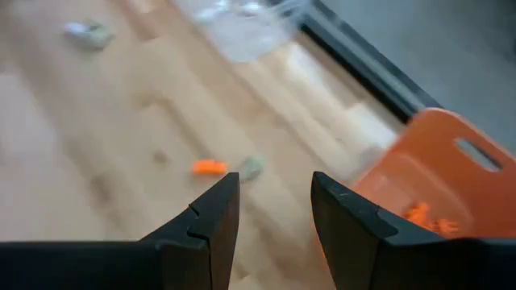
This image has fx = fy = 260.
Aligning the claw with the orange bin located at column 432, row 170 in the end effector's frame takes 0.199 metres to the right and 0.083 metres down.
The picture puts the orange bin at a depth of 0.309 metres.
